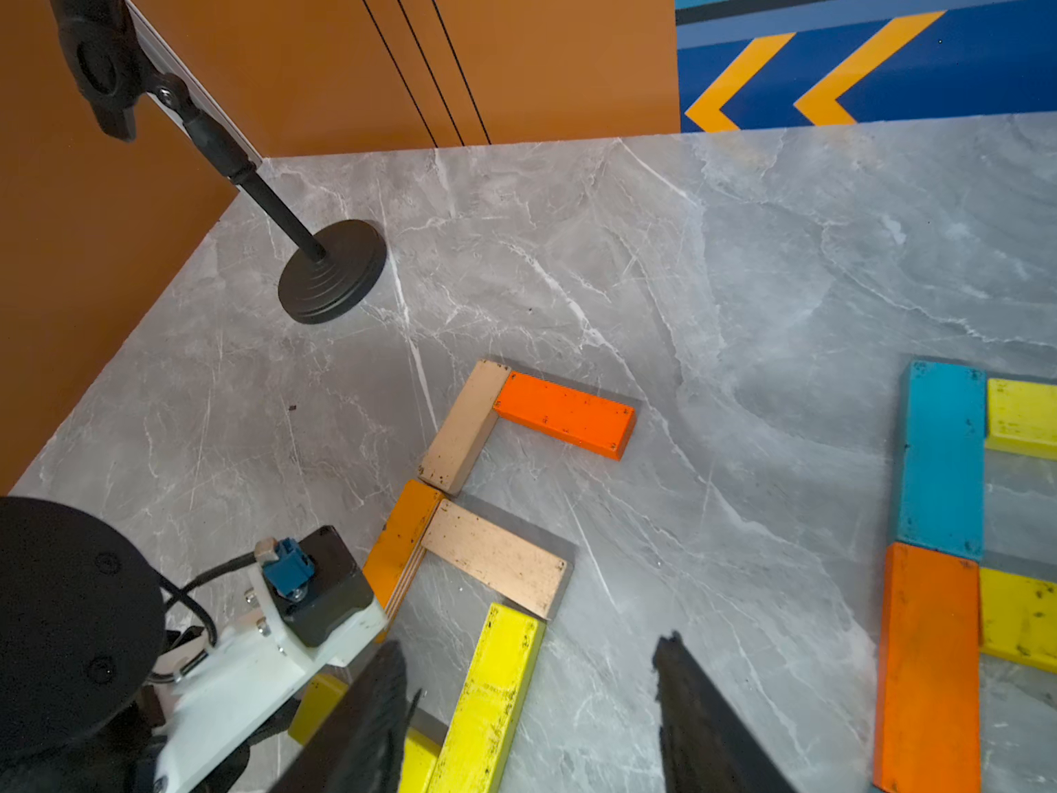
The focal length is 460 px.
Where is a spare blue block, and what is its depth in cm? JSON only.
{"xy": [939, 458], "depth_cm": 21.3}
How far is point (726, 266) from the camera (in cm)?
31.6
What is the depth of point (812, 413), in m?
0.255
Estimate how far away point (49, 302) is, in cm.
49.9
